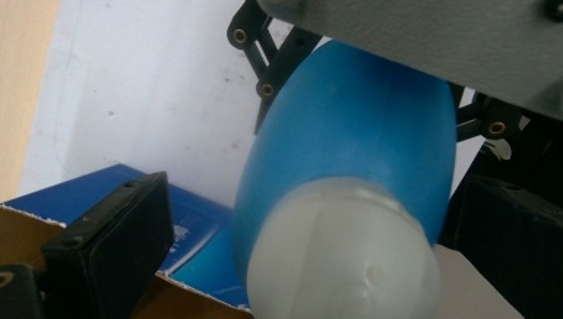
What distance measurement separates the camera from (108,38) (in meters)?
0.367

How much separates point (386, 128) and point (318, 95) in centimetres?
1.9

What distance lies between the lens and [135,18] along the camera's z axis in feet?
1.180

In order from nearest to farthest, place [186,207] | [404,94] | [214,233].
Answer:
[404,94] < [214,233] < [186,207]

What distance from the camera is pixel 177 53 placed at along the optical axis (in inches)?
14.33

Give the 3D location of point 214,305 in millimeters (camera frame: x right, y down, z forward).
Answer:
(-79, 170, 367)

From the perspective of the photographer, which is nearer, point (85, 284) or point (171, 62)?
point (85, 284)

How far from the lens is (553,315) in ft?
0.251

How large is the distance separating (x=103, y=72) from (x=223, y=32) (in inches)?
5.99

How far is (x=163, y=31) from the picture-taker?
36.0 cm

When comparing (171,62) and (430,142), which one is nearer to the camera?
(430,142)

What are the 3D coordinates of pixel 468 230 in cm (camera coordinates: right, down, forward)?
(6.4, 2.4, 10.7)

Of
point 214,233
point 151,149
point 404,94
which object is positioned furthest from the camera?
point 151,149

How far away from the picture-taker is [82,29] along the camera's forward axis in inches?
14.44

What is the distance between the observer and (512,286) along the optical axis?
0.089 metres

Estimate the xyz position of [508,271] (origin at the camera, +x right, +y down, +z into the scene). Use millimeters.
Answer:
(65, 32, 90)

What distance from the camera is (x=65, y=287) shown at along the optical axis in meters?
0.071

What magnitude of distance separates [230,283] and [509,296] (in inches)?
8.33

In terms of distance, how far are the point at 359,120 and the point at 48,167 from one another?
1.504ft

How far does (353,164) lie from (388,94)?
0.058 ft

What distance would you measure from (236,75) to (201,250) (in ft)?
0.643

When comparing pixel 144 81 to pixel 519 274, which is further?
pixel 144 81

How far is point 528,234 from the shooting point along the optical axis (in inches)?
3.23
